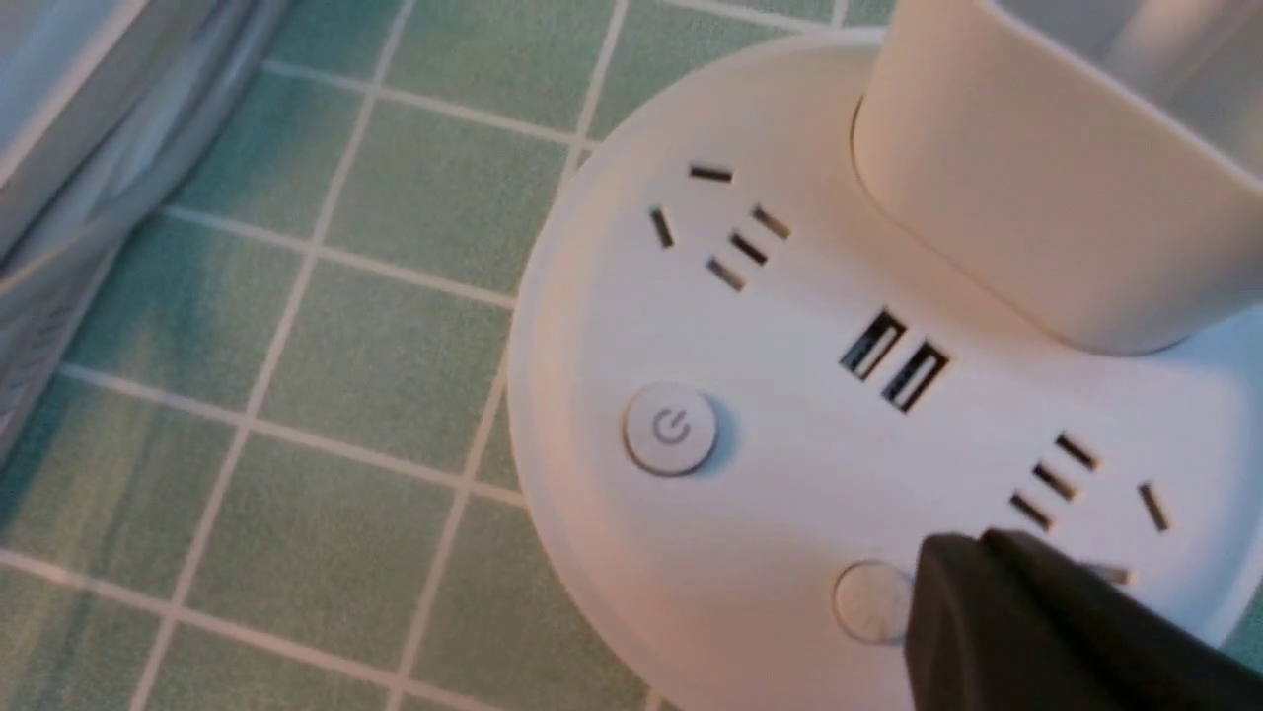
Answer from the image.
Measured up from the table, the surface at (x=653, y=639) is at 2.6 cm.
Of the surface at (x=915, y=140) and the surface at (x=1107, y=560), the surface at (x=915, y=140) is higher.
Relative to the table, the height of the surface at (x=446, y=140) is 0.0 cm.
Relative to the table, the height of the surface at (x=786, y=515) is 2.8 cm.
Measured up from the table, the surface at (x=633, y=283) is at 2.8 cm.
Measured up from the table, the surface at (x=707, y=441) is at 2.9 cm.
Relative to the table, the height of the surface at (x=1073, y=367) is 2.8 cm.
